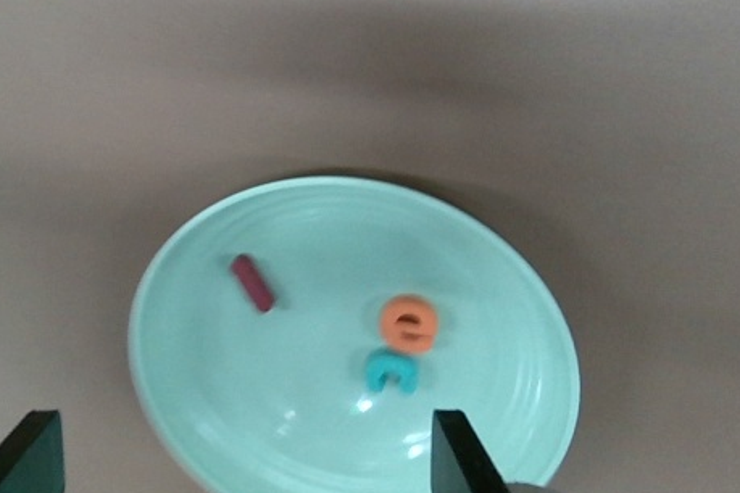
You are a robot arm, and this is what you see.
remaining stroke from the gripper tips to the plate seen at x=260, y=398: 139 mm
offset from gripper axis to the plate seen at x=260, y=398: 4 mm to the left / 55 mm down
